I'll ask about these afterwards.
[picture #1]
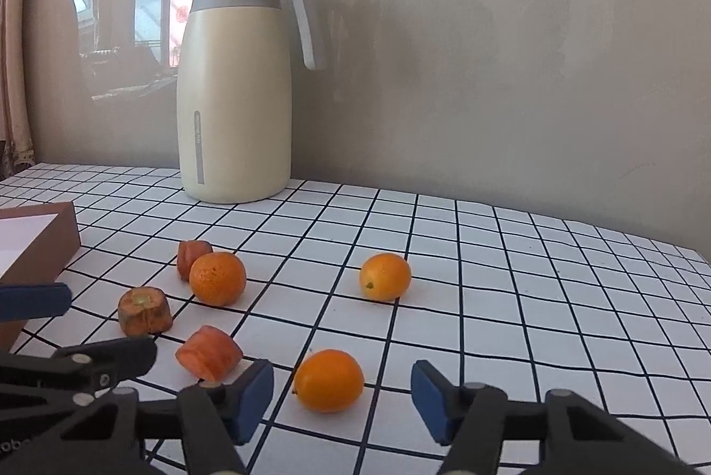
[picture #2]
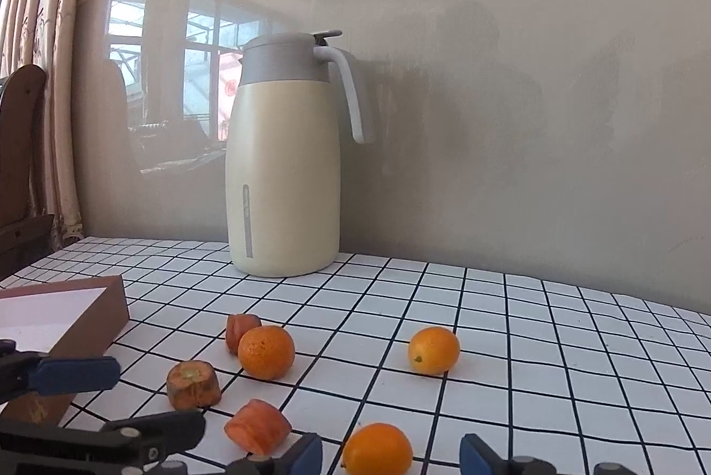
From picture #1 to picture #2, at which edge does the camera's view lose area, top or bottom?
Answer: bottom
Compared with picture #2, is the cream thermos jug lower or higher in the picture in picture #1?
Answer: higher
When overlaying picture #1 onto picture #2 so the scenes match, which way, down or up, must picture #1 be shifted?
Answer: down
